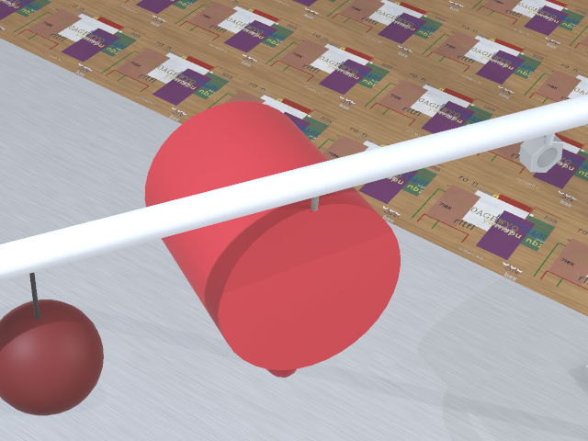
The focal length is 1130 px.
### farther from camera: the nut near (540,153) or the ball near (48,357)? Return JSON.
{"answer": "nut"}

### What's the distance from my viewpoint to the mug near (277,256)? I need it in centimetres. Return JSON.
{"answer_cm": 43.8}

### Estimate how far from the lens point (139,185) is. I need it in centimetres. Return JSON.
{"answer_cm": 91.6}

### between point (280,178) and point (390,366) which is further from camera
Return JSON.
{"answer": "point (390,366)"}

